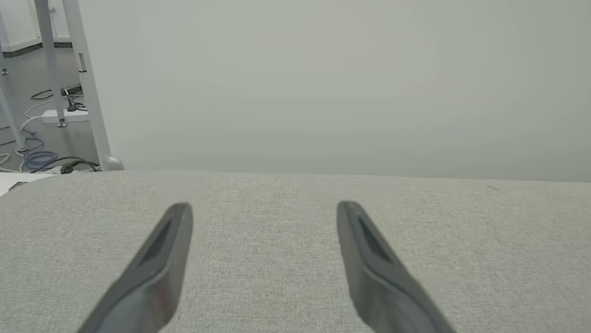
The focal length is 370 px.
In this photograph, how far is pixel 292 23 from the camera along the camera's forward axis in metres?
0.611

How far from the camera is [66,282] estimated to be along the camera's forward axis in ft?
0.937

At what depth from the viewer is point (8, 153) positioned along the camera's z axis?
1.248 m

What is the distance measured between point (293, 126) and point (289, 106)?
0.041 m

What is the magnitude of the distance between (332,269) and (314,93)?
1.349ft

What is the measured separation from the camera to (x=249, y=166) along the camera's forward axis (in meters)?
0.743

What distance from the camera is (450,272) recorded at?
32.6cm

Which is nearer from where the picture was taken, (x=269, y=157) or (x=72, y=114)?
(x=269, y=157)

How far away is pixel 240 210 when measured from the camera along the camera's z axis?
15.50 inches

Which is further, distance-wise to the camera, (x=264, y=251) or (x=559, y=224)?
(x=559, y=224)

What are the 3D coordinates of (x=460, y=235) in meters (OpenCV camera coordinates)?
(0.160, 0.068, 0.376)

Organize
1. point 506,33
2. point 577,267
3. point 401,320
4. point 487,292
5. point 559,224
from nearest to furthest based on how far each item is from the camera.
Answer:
point 401,320
point 487,292
point 577,267
point 559,224
point 506,33

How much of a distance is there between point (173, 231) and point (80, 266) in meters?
0.280

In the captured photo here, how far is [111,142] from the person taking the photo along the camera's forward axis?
730 millimetres

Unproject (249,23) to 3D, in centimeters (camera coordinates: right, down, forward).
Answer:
(-7.7, -23.4, 61.1)

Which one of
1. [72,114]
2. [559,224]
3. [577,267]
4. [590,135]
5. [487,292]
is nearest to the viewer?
[487,292]

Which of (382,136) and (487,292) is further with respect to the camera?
(382,136)

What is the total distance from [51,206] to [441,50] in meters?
0.610

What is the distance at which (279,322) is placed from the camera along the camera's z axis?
26.8 cm

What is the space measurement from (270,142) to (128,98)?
287mm

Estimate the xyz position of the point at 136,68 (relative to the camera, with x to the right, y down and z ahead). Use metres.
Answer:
(-0.289, -0.180, 0.651)

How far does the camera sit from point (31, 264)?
11.89 inches

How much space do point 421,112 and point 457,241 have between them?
36.3cm
